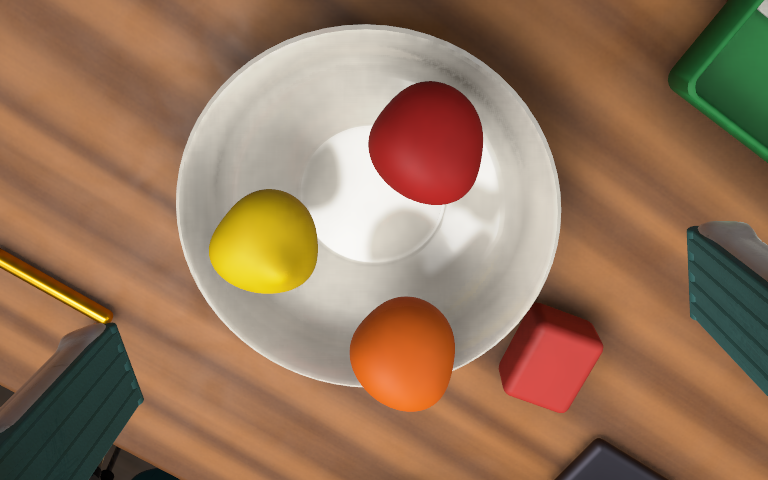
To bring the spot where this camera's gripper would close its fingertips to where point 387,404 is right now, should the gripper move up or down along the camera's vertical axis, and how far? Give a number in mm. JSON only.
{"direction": "down", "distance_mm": 53}

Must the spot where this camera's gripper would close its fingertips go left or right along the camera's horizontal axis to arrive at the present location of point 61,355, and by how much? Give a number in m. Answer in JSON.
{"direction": "left", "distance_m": 0.080}

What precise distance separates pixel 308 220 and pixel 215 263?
0.144ft

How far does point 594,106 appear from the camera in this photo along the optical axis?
339 millimetres

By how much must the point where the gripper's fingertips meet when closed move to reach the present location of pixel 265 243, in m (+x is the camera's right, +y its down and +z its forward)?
(-0.053, -0.018, 0.106)

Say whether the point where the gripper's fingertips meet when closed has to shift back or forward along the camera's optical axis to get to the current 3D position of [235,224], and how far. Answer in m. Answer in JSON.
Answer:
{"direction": "forward", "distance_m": 0.107}

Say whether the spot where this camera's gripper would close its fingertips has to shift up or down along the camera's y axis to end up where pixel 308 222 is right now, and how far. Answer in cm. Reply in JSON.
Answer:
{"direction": "up", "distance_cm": 2.7}

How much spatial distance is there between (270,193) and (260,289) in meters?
0.042

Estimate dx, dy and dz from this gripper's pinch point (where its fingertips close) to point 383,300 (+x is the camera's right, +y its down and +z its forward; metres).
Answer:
(-0.004, 0.014, 0.196)

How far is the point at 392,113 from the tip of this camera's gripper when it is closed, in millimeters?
111

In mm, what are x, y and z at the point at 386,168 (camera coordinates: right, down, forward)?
(1, -28, 260)

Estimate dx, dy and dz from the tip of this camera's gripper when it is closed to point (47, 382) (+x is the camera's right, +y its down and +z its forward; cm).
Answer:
(-7.8, 1.2, -2.5)

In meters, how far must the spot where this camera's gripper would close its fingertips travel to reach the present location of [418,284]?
0.194

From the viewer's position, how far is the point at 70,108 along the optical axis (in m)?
0.348

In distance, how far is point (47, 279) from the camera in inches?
14.91

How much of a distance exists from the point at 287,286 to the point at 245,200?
0.137ft

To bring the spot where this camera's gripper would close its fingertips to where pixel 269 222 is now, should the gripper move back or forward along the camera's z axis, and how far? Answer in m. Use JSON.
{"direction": "forward", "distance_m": 0.107}

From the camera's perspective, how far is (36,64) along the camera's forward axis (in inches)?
13.39

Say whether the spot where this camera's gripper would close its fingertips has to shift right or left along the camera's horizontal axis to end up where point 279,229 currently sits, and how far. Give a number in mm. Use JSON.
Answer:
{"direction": "left", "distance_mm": 47}

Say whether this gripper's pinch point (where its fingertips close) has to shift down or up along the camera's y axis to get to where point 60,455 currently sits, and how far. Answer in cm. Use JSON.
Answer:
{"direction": "down", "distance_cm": 2.7}
